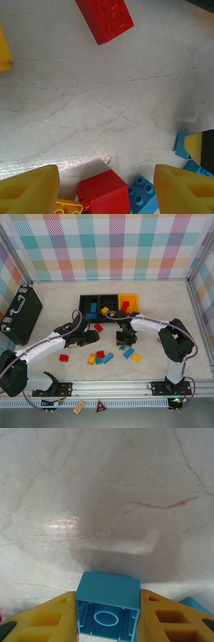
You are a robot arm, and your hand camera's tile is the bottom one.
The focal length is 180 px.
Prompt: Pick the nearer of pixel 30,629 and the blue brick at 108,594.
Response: pixel 30,629

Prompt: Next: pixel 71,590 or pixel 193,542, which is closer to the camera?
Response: pixel 193,542

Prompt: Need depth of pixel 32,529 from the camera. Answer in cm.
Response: 9.4 cm

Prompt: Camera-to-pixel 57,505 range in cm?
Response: 8.4 cm

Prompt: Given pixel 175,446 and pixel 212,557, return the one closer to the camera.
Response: pixel 175,446

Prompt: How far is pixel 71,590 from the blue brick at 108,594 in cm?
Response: 4.0 cm

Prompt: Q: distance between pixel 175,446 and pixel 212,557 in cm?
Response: 5.5 cm

